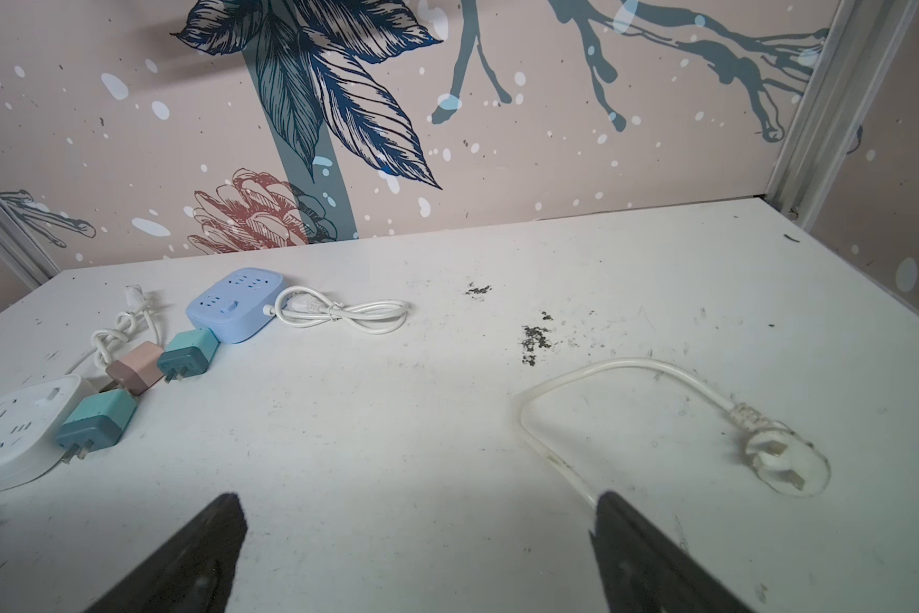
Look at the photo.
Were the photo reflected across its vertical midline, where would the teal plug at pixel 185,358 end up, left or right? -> right
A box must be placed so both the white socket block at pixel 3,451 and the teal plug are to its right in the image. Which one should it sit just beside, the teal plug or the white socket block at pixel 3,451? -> the white socket block
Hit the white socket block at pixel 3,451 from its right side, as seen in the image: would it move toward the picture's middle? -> no
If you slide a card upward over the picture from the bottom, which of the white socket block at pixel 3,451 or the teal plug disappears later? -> the teal plug
